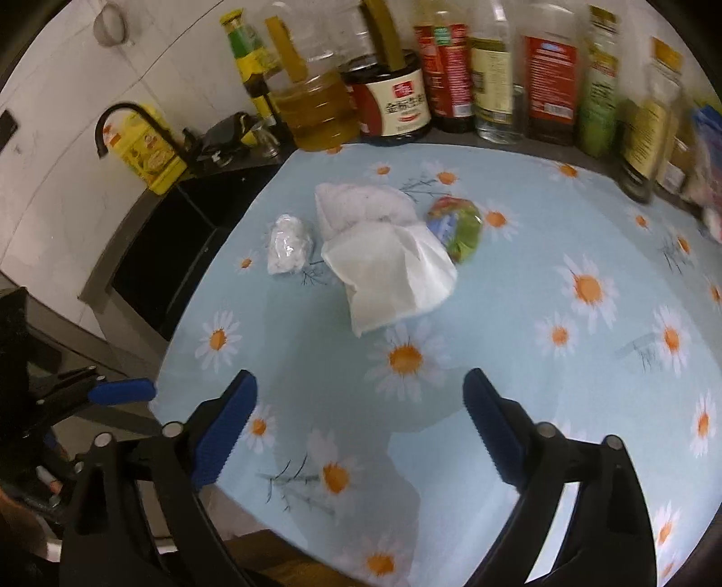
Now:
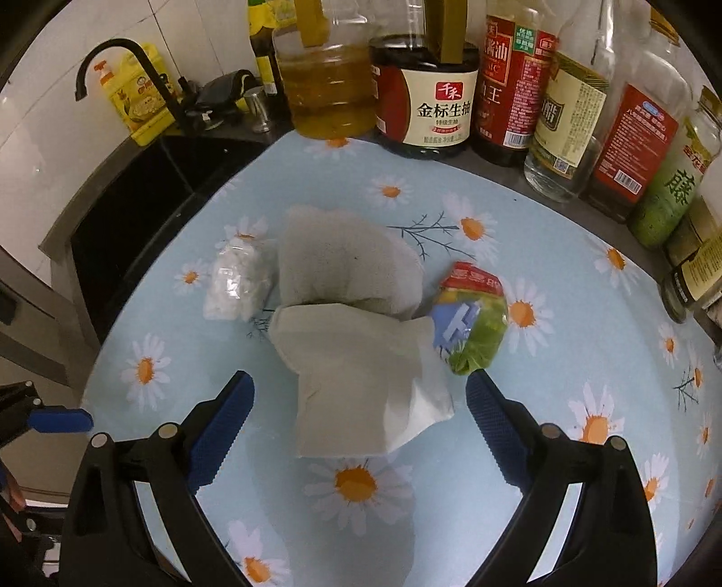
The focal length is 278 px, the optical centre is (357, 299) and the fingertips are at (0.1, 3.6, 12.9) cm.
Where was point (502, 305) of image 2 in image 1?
[474, 211]
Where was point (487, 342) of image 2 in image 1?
[471, 235]
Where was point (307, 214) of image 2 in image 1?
[330, 186]
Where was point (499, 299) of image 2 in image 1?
[471, 208]
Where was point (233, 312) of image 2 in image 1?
[290, 264]
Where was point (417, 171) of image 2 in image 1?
[398, 153]
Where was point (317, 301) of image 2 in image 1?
[350, 226]
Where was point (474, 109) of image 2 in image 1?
[427, 98]
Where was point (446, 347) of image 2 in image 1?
[442, 243]
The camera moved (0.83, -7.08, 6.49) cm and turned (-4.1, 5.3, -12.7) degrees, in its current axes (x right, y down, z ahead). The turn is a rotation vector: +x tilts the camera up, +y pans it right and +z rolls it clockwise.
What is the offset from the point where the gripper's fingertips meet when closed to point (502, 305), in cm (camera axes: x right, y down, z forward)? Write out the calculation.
Same point in image 1: (474, 211)
Lens distortion: too large to triangulate
Depth ≈ 14.4 cm
Right of the camera ≈ 8.3 cm
Down from the camera ≈ 0.3 cm
From the fingertips = (right, down, depth) − fingertips = (8.3, 0.3, 14.4) − (0.1, 3.6, 12.9) = (8.2, -3.3, 1.5) cm
Would closing now pinch that exact spot? no
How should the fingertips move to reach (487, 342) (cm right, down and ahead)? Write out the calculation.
Same point in image 1: (471, 235)
Lens distortion: too large to triangulate
Depth ≈ 13.8 cm
Right of the camera ≈ 7.0 cm
Down from the camera ≈ 2.4 cm
From the fingertips = (right, down, depth) − fingertips = (7.0, 2.4, 13.8) − (0.1, 3.6, 12.9) = (6.9, -1.2, 0.9) cm
Would closing now pinch that exact spot? no
